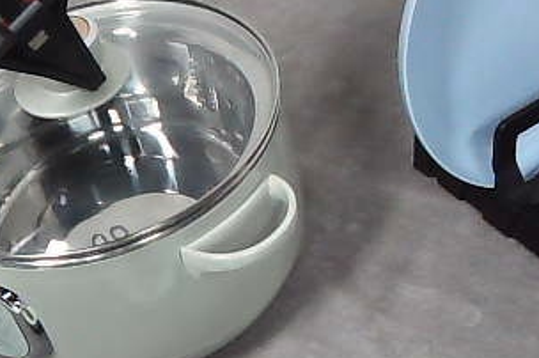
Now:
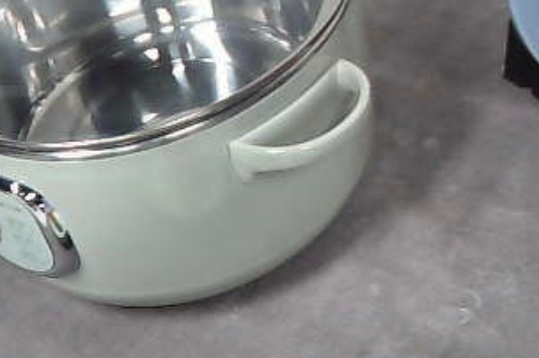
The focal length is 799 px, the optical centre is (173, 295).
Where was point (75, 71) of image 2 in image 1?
[35, 168]
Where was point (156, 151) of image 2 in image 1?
[119, 259]
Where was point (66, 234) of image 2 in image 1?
[37, 322]
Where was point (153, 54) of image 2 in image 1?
[106, 150]
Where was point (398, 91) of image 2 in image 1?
[323, 180]
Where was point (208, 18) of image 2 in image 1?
[155, 119]
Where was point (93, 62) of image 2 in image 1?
[51, 159]
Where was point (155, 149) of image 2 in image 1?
[117, 257]
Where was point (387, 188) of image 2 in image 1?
[318, 269]
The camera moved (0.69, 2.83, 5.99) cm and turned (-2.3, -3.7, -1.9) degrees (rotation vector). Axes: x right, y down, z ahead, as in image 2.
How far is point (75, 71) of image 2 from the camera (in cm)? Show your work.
Match in image 1: (35, 168)
Lens distortion: small
Corrected for the turn = (35, 168) rotated by (2.3, 3.7, 1.9) degrees = (92, 132)
Disparity in y = 132 - 71 = 61 px
Pixels from centre = 132 - 295 = -163 px
Depth = (focal length × move down - pixels from centre × move ahead) / disparity = (799 × 2.83 - (-163) × 5.99) / 61 = (2261.17 - (-976.37)) / 61 = 3237.54 / 61 = 53.1 cm
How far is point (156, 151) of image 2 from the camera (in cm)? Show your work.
Match in image 1: (119, 259)
Lens distortion: small
Corrected for the turn = (119, 259) rotated by (2.3, 3.7, 1.9) degrees = (172, 226)
Disparity in y = 226 - 151 = 75 px
Pixels from centre = 226 - 295 = -69 px
Depth = (focal length × move down - pixels from centre × move ahead) / disparity = (799 × 2.83 - (-69) × 5.99) / 75 = (2261.17 - (-413.31)) / 75 = 2674.48 / 75 = 35.7 cm
